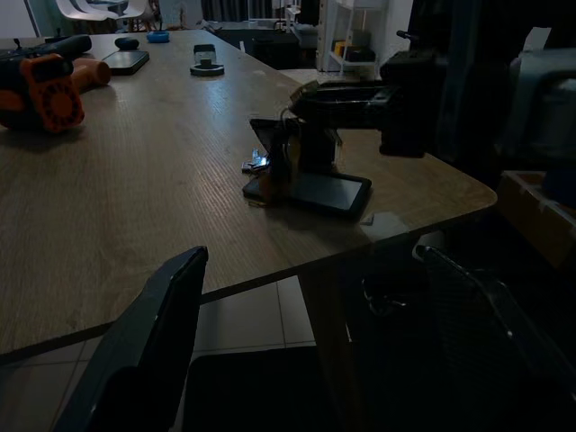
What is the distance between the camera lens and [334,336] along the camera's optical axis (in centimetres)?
50.8

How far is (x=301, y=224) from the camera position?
304mm

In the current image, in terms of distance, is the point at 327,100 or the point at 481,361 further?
the point at 327,100

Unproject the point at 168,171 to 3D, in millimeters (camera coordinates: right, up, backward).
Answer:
(-123, 49, -378)

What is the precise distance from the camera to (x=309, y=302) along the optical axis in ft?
1.58

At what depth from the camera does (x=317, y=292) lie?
0.46m

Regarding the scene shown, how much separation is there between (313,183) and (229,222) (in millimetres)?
91

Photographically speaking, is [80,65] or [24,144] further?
[80,65]

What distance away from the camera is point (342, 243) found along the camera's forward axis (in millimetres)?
284

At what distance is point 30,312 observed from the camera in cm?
22.4

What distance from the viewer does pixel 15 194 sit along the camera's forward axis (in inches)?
13.22

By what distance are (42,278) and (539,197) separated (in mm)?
1327

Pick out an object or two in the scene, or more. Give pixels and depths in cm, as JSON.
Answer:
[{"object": "keys", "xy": [257, 163], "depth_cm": 38.4}, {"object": "smartphone", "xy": [310, 191], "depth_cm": 33.3}]

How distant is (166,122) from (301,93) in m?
0.28

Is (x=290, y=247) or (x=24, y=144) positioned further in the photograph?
(x=24, y=144)

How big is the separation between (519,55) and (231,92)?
1.659 ft

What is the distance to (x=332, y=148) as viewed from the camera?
357 mm

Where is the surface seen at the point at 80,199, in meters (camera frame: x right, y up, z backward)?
(-0.188, 0.018, -0.331)
